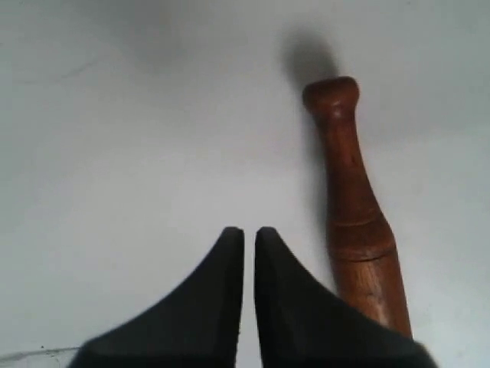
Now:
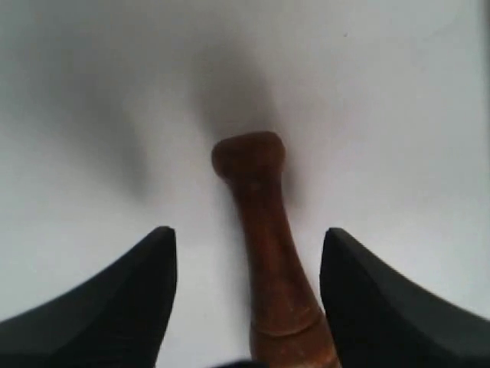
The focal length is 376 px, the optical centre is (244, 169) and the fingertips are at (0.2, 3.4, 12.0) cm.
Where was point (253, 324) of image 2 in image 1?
[330, 220]
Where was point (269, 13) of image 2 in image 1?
out of view
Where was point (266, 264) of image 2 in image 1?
[341, 173]
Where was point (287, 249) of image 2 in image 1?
[357, 162]
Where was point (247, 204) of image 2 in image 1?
[329, 128]
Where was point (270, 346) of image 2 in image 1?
[344, 234]
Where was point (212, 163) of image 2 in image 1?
[302, 100]
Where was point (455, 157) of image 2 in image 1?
out of view
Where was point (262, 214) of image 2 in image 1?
[340, 135]
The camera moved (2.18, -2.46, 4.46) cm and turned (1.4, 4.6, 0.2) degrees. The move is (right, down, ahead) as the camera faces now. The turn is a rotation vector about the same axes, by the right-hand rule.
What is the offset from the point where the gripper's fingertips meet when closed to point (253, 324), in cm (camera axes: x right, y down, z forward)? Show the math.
Match in image 1: (330, 220)
Lens distortion: small
Without the rotation = (330, 220) rotated by (-1.4, -4.6, -0.2) degrees = (299, 228)
Shift in y = 228 - 324 = -96 px
Pixels from centre = 228 - 169 = 59 px
Depth = (focal length · move down - pixels from centre · move ahead) / shift = (376 · (-2.46) - 59 · 4.46) / (-96) = (-924.96 - 263.14) / (-96) = -1188.1 / (-96) = 12.4 cm
Right of the camera = (x - centre x) · depth / focal length = (253 - 244) · 12.4 / 376 = 0.3 cm
Down from the camera = (y - centre y) · depth / focal length = (324 - 169) · 12.4 / 376 = 5.1 cm
From the fingertips = (right, down, depth) - fingertips = (0.3, 5.1, 12.4) - (0.2, 3.4, 12.0) = (0.1, 1.7, 0.4) cm
Between the fingers? maybe
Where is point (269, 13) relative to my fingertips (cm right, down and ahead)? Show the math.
Match in image 1: out of view, so can't triangulate
Depth ≈ 12.3 cm
Right of the camera = (x - centre x) · depth / focal length = (269 - 244) · 12.3 / 376 = 0.8 cm
Down from the camera = (y - centre y) · depth / focal length = (13 - 169) · 12.3 / 376 = -5.1 cm
From the fingertips = (right, down, depth) - fingertips = (0.8, -5.1, 12.3) - (0.2, 3.4, 12.0) = (0.6, -8.5, 0.3) cm
Between the fingers? no
